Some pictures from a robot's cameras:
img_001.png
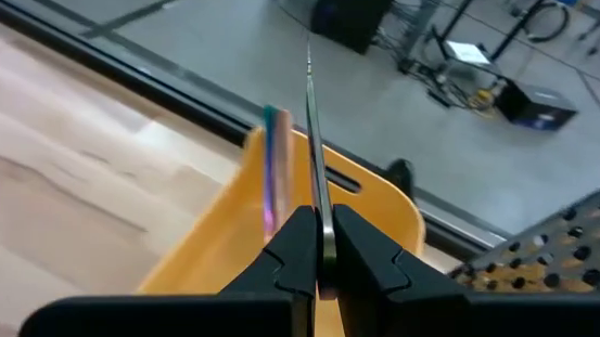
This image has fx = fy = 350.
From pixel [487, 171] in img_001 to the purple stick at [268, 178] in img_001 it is 7.3 ft.
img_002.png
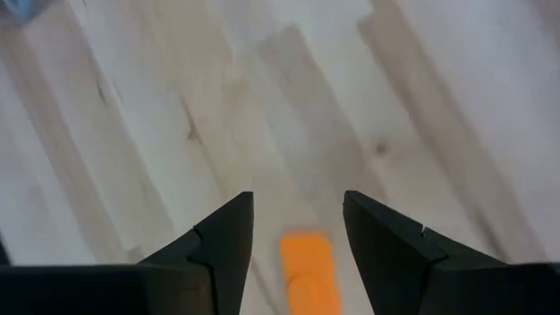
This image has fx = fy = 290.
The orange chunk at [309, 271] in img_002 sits 0.6 ft from the camera.
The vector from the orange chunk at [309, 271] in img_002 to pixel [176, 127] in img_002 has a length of 0.4 ft.
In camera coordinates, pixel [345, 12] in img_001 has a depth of 8.1 ft.
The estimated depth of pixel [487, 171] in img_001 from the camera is 7.0 ft.
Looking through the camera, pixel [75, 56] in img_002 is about 0.7 ft away.
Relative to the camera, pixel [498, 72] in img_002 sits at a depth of 0.5 ft.
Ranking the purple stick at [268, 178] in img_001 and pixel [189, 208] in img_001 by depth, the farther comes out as pixel [189, 208] in img_001.
